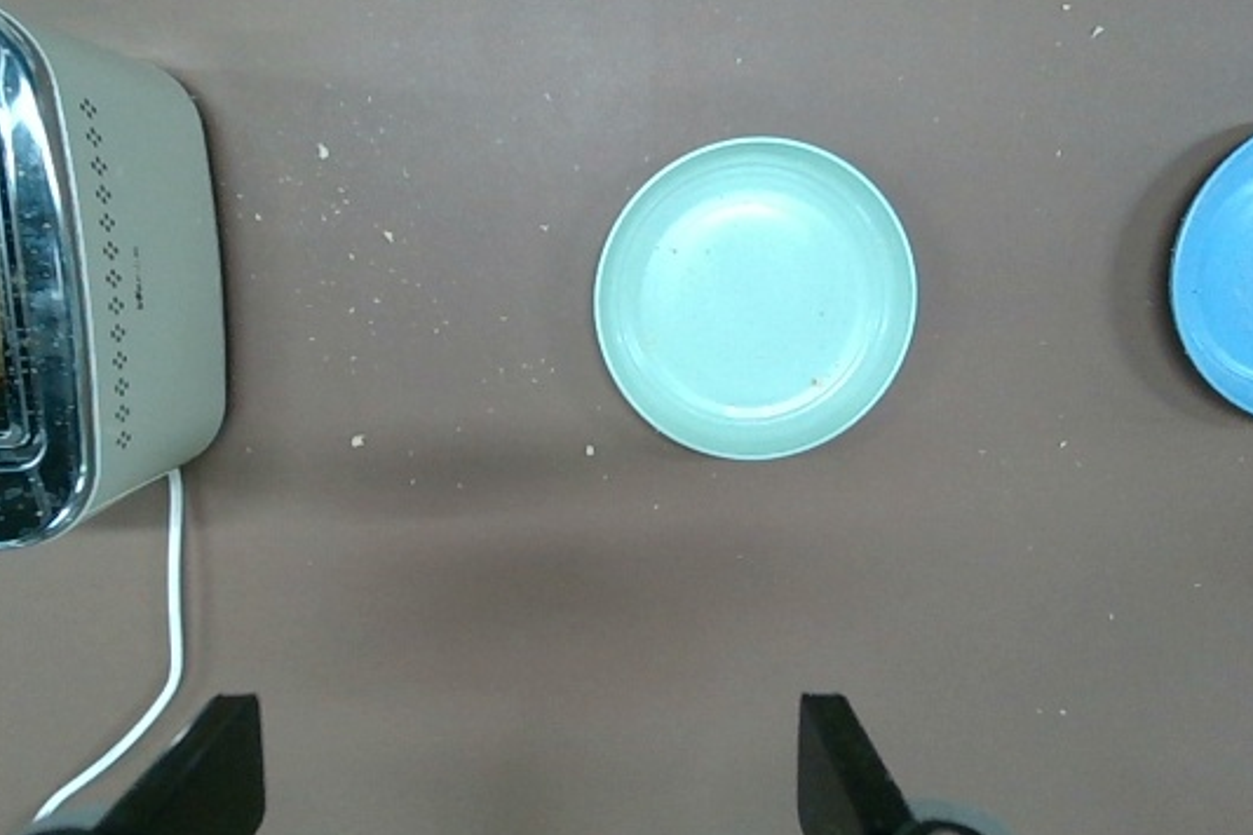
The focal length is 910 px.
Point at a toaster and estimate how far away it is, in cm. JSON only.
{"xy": [85, 141], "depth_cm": 41.3}
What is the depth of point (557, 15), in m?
0.551
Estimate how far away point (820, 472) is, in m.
0.598
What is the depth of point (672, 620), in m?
0.613
